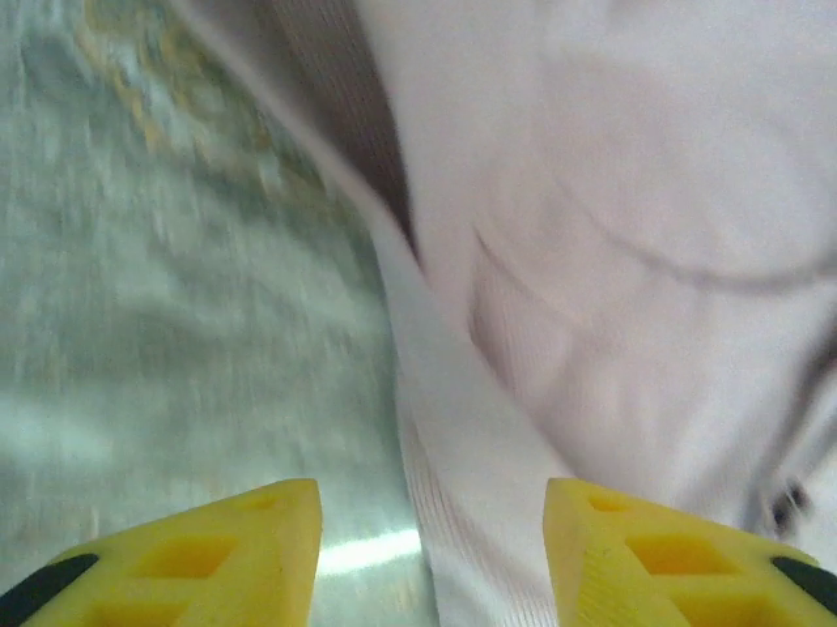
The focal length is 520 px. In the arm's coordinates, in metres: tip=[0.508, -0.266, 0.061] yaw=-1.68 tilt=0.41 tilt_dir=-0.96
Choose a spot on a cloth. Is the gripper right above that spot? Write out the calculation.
Cloth: pixel (615, 316)
Going straight down, the gripper lands at: (385, 430)
Error right in the picture: about 0.065 m
Error up in the picture: about 0.025 m
Picture right, in the arm's axes = (cos(yaw), sin(yaw)) = (cos(-1.68), sin(-1.68)) = (-0.109, -0.994)
Picture up, in the arm's axes = (-sin(yaw), cos(yaw)) = (0.994, -0.109)
Move = error right * picture right + error up * picture up = 0.065 * (-0.109, -0.994) + 0.025 * (0.994, -0.109) = (0.018, -0.067) m
New position = tip + move = (0.508, -0.266) + (0.018, -0.067) = (0.526, -0.333) m
Distance to move = sqrt(0.018^2 + (-0.067)^2) = 0.069 m
Lined up (within 0.02 m)? 0.069 >= 0.02, so no
